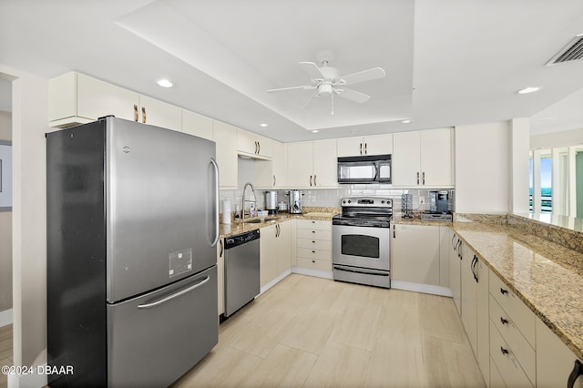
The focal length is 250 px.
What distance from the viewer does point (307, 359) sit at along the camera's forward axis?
2002 millimetres

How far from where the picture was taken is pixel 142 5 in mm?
1140

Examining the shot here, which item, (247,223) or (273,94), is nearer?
(273,94)

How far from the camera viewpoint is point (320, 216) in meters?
4.00

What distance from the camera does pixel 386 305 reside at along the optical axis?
290cm

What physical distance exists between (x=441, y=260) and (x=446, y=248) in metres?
0.18

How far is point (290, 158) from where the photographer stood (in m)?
4.44

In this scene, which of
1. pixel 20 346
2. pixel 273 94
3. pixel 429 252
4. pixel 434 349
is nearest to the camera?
pixel 20 346

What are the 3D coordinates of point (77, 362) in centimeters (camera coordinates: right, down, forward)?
(-130, 103, 153)

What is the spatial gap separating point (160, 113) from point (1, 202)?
1.97m

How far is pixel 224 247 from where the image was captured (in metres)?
2.47

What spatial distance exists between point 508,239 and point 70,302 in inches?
128

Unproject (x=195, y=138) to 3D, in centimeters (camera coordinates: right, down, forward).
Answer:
(-71, -41, 185)

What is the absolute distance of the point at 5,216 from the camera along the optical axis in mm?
2570

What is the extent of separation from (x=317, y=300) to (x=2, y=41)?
332 cm

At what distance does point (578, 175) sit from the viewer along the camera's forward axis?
4.59 m

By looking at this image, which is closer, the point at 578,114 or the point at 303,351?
the point at 303,351

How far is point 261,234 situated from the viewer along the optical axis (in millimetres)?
3131

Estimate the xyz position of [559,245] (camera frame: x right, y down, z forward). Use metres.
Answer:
(1.93, 0.37, 1.81)

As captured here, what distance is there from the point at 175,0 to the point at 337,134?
2.87 metres

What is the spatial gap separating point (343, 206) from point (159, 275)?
10.3 ft

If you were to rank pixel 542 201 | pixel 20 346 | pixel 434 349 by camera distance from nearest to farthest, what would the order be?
pixel 20 346 < pixel 434 349 < pixel 542 201

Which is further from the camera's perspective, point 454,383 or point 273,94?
point 273,94
